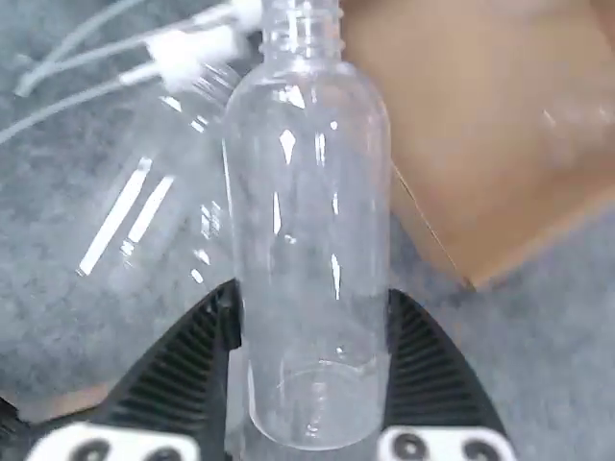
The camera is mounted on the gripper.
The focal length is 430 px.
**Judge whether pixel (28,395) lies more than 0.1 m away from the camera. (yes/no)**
Yes

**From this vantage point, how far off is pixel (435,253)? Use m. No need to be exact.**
About 0.22 m.

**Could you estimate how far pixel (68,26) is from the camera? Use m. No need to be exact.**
Roughly 0.21 m from the viewpoint.

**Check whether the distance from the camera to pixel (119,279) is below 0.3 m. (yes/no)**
Yes

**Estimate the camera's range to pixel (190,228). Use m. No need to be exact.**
It's about 0.23 m away.

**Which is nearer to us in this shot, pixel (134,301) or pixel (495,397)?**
Pixel (134,301) is closer.

